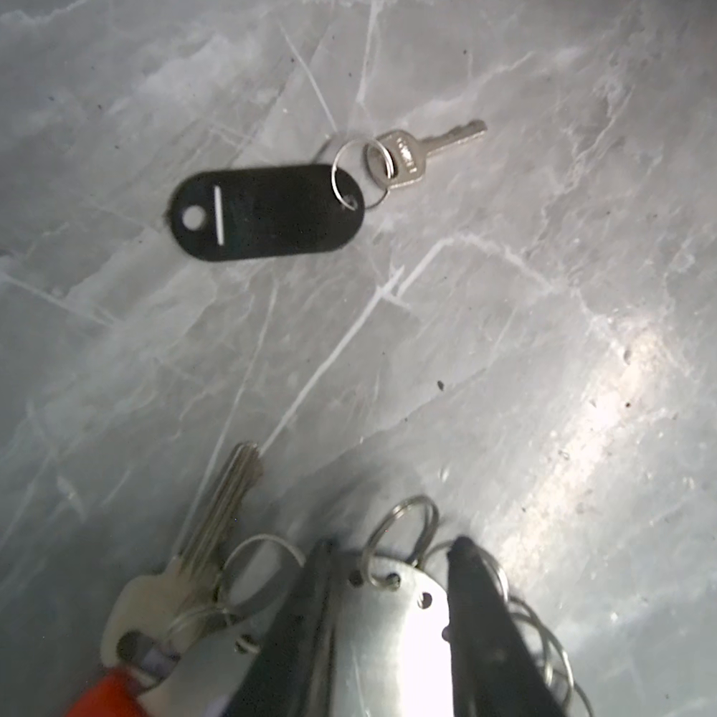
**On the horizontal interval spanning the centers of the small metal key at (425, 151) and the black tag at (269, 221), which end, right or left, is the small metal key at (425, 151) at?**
right

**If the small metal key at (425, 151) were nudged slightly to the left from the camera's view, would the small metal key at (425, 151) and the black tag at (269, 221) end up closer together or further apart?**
closer together

